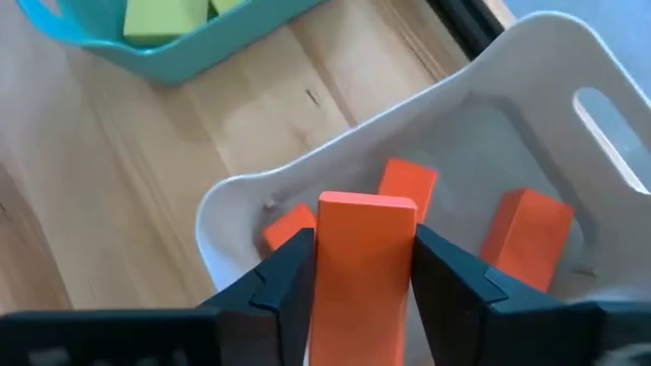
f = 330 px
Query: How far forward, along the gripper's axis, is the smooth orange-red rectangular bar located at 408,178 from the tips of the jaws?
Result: For the fingertips to be even with the smooth orange-red rectangular bar located at 408,178, the arm must advance 0.080 m.
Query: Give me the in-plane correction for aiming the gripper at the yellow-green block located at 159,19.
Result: The end effector points straight at the yellow-green block located at 159,19 after shifting 0.132 m to the left and 0.083 m up.
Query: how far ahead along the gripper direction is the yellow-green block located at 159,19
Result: Depth-wise, along the approach, the yellow-green block located at 159,19 lies in front of the fingers by 0.158 m.
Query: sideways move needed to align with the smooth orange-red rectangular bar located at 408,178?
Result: The lateral move that lines the hand up with the smooth orange-red rectangular bar located at 408,178 is 0.032 m to the right.
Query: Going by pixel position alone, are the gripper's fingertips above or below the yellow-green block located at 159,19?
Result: In the photo, the gripper's fingertips are below the yellow-green block located at 159,19.
